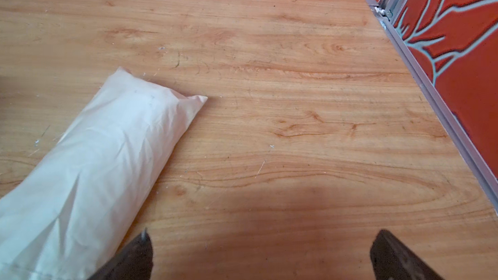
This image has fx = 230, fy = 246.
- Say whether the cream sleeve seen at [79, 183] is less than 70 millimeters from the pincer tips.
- no
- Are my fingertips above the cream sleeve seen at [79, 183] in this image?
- no
